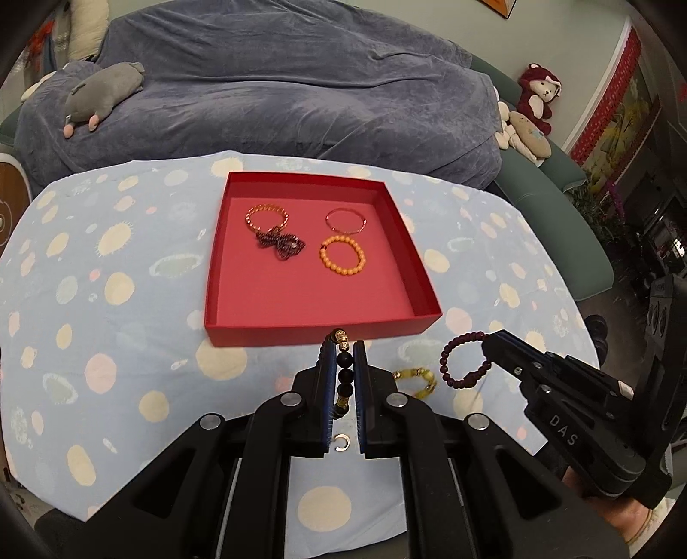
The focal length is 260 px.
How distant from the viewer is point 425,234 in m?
0.431

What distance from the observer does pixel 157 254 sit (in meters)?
0.276

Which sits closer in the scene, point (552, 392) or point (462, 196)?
point (552, 392)

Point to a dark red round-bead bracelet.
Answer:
[466,359]

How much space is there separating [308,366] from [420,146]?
38.20 inches

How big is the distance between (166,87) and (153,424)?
128.4 centimetres

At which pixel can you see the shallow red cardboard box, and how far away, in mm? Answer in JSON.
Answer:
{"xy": [419, 320], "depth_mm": 272}

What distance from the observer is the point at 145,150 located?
2.027ft

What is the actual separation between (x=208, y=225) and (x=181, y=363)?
0.192 metres

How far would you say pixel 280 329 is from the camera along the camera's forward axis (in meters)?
0.224

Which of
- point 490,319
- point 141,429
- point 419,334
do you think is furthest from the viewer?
point 490,319

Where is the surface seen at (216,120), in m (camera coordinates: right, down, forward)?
(-0.410, -0.509, 0.665)

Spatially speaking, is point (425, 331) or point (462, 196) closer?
point (425, 331)

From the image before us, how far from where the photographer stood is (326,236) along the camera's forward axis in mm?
364

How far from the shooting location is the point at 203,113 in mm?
649

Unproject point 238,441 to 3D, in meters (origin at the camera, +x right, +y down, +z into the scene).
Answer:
(-0.030, 0.047, 0.062)

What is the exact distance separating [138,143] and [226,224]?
703mm

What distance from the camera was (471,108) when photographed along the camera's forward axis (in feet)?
3.391

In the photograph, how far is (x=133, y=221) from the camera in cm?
29.3

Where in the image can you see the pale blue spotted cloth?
[107, 344]
